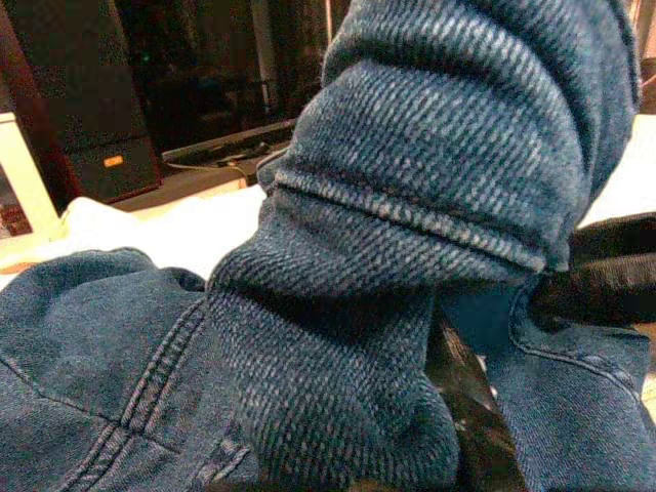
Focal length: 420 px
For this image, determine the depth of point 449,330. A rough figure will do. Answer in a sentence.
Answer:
I'd say 3 inches.
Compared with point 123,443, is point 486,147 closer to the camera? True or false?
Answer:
true
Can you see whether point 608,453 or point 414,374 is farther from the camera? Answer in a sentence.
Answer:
Point 608,453 is the farther one.
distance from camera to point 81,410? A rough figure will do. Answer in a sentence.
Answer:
It's 4 inches away.
